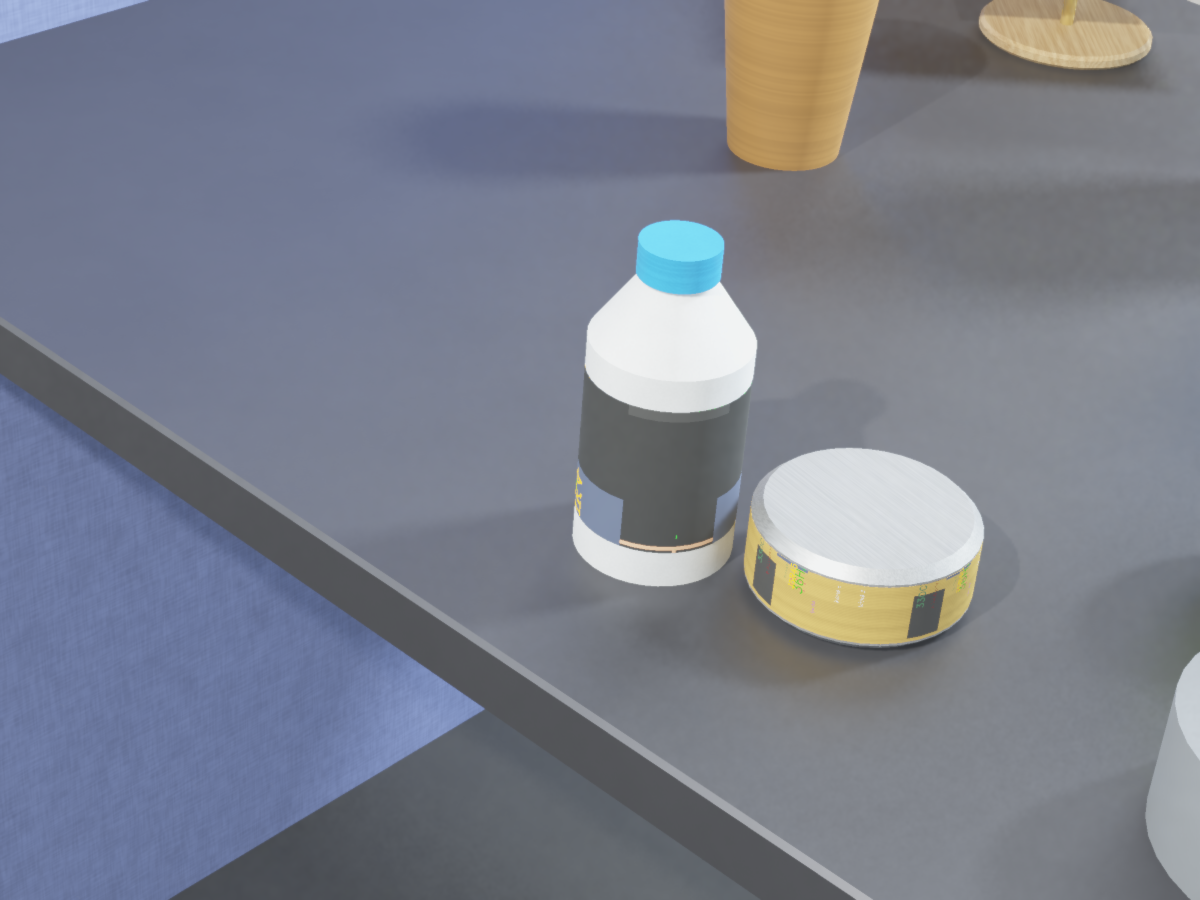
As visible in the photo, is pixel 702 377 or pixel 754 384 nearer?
pixel 702 377

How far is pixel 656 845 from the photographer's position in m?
1.70

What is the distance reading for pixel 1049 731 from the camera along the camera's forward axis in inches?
30.83

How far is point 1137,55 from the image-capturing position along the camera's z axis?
1.27 meters

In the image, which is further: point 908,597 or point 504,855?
point 504,855

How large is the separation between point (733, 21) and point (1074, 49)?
25.8 cm

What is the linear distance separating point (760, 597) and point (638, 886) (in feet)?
2.87

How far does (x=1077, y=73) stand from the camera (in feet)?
4.13

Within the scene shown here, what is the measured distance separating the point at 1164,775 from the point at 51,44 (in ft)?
2.43

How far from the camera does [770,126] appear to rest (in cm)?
112.0

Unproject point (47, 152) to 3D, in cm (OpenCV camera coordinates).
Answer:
(-26.6, -14.3, 109.7)

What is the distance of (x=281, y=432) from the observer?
2.975 ft

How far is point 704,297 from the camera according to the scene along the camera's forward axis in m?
0.79

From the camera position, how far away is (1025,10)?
1311 mm

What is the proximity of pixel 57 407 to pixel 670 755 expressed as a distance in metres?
0.34

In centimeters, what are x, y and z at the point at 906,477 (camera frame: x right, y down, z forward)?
(11.4, 1.0, 84.6)

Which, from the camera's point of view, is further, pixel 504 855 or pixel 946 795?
pixel 504 855
